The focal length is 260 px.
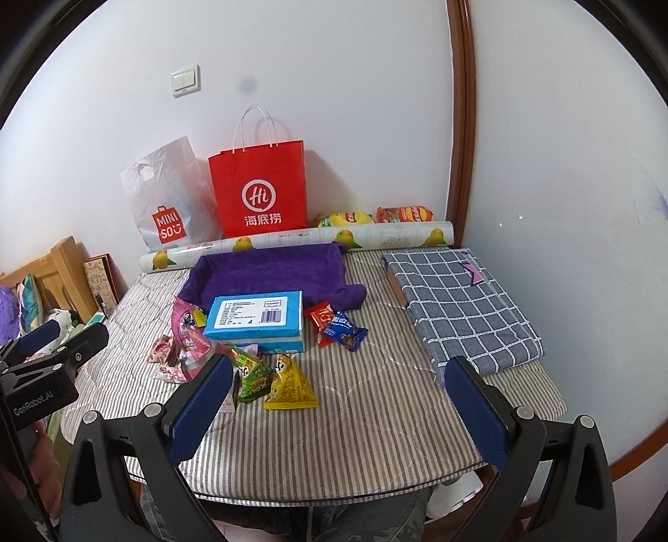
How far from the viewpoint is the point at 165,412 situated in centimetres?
6.3

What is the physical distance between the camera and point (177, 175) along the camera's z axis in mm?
480

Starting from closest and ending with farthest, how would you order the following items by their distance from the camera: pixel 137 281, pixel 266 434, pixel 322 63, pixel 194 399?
pixel 194 399
pixel 266 434
pixel 322 63
pixel 137 281

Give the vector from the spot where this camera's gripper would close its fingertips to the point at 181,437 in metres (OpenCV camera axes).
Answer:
(-0.052, 0.013, -0.069)

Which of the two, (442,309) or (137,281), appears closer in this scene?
(442,309)

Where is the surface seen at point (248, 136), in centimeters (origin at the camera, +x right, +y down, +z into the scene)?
(-24.8, -40.0, 58.5)

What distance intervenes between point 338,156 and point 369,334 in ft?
1.645

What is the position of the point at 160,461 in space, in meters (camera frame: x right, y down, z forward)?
(-0.047, 0.047, 0.043)

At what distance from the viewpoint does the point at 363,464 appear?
24.7cm

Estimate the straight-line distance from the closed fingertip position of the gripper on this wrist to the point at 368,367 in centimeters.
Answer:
25.5

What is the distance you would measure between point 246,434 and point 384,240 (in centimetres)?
51.8

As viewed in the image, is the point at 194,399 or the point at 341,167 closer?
the point at 194,399

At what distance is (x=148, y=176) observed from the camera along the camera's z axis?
0.449m

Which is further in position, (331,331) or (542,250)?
(542,250)

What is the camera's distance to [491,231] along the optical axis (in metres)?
0.628

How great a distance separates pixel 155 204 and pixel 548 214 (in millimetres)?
922

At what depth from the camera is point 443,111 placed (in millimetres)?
597

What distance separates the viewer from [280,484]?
222 mm

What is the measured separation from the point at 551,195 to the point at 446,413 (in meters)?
0.479

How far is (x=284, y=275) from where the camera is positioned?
559mm

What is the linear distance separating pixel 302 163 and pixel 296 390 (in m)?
0.482

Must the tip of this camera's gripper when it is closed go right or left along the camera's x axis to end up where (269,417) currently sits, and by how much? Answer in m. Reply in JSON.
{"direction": "left", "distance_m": 0.092}

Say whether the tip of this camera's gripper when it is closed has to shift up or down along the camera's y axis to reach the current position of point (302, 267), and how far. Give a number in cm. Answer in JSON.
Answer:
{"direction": "up", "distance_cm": 7.3}

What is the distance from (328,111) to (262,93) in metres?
0.190

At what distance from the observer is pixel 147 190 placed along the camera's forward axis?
1.556 ft

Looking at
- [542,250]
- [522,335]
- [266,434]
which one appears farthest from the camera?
[542,250]

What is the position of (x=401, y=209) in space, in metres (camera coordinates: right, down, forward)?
(0.181, -0.217, 0.716)
